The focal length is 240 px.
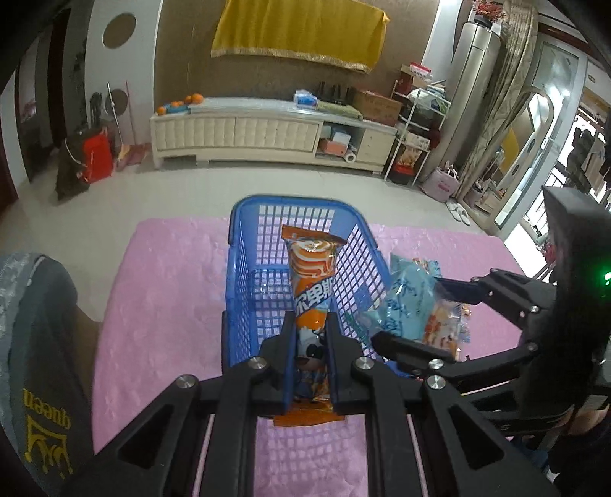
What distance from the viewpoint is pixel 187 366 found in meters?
0.244

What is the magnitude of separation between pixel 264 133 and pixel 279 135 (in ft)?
0.327

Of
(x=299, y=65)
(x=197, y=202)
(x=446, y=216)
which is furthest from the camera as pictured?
(x=446, y=216)

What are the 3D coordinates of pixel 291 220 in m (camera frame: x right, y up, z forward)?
(-0.026, 0.052, 0.332)

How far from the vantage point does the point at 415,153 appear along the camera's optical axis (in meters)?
1.557

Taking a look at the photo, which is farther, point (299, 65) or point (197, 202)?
point (299, 65)

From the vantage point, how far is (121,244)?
0.830 meters

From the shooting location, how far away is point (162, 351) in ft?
0.804

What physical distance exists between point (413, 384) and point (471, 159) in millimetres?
2229

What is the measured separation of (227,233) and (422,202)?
1.649 meters

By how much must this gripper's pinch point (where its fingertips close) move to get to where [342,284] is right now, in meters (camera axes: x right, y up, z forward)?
(0.049, -0.006, 0.210)

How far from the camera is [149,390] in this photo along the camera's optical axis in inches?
8.07

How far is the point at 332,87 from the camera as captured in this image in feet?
4.629

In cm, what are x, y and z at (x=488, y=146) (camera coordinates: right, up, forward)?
(156.5, 96.6, 143.2)

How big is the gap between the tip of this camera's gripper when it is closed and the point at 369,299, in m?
0.163

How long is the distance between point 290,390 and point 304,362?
0.024 m

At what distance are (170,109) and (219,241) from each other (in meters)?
1.284

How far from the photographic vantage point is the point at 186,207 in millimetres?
1069

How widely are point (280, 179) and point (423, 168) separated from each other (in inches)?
46.71

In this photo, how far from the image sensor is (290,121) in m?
1.279

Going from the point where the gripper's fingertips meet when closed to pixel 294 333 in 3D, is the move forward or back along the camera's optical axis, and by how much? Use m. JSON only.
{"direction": "back", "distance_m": 0.034}

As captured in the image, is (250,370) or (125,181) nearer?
(250,370)

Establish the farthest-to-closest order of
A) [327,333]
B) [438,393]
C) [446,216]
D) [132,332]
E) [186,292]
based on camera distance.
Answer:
[446,216], [186,292], [132,332], [327,333], [438,393]

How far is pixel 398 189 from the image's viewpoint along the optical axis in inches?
65.64

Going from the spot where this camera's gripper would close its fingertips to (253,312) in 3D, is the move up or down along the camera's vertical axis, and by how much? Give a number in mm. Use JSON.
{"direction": "down", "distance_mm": 45}

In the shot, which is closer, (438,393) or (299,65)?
(438,393)

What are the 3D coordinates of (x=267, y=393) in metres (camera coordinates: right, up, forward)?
(-0.013, -0.044, 0.065)
